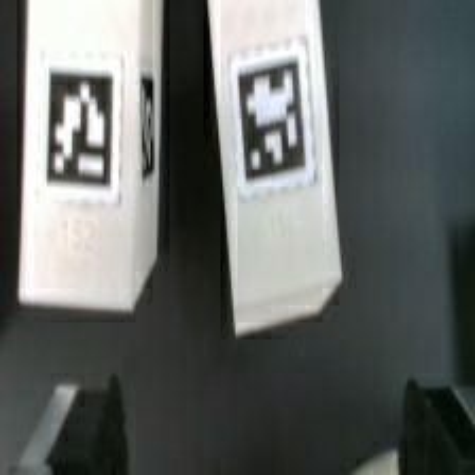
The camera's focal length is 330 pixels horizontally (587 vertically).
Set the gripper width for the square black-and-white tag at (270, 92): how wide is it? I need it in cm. I'd say 2.5 centimeters.
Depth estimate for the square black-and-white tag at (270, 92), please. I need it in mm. The depth is 108 millimeters.
